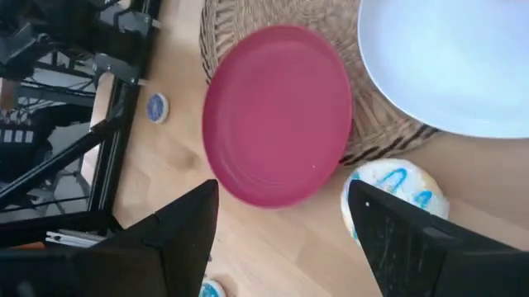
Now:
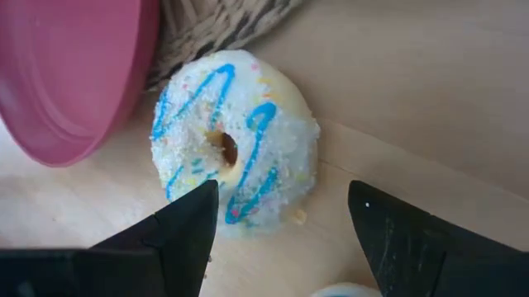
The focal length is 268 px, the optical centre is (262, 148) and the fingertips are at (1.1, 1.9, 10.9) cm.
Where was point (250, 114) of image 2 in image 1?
[417, 195]
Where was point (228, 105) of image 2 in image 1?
[402, 188]
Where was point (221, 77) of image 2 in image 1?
[398, 175]
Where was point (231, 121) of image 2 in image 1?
[404, 197]
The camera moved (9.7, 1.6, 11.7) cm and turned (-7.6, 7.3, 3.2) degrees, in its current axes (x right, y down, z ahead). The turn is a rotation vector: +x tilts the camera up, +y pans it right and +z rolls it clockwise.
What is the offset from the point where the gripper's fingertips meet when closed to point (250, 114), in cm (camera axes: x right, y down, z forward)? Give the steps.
In image 1: (417, 195)
Lens distortion: small
Corrected for the turn = (417, 195) rotated by (7.6, -7.3, -3.2) degrees = (374, 150)
Disparity in x = 374 - 250 = 124 px
Pixels from centre = 374 - 262 = 112 px
Depth = (focal length · move right - pixels from centre · move ahead) / disparity = (268 · 9.7 - 112 · 11.7) / 124 = (2599.6 - 1310.4) / 124 = 1289.2 / 124 = 10.4 cm
Right of the camera = (x - centre x) · depth / focal length = (250 - 262) · 10.4 / 268 = -0.5 cm
Down from the camera = (y - centre y) · depth / focal length = (114 - 148) · 10.4 / 268 = -1.3 cm
From the fingertips = (right, down, depth) - fingertips = (-0.5, -1.3, 10.4) - (1.1, 1.9, 10.9) = (-1.6, -3.2, -0.5) cm
Between the fingers? no
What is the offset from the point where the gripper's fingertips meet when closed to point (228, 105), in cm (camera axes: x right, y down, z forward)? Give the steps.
In image 1: (402, 188)
Lens distortion: small
Corrected for the turn = (402, 188) rotated by (7.6, -7.3, -3.2) degrees = (361, 144)
Disparity in x = 361 - 228 = 133 px
Pixels from centre = 361 - 262 = 99 px
Depth = (focal length · move right - pixels from centre · move ahead) / disparity = (268 · 9.7 - 99 · 11.7) / 133 = (2599.6 - 1158.3) / 133 = 1441.3 / 133 = 10.8 cm
Right of the camera = (x - centre x) · depth / focal length = (228 - 262) · 10.8 / 268 = -1.4 cm
Down from the camera = (y - centre y) · depth / focal length = (105 - 148) · 10.8 / 268 = -1.7 cm
From the fingertips = (right, down, depth) - fingertips = (-1.4, -1.7, 10.8) - (1.1, 1.9, 10.9) = (-2.5, -3.6, -0.1) cm
Between the fingers? no
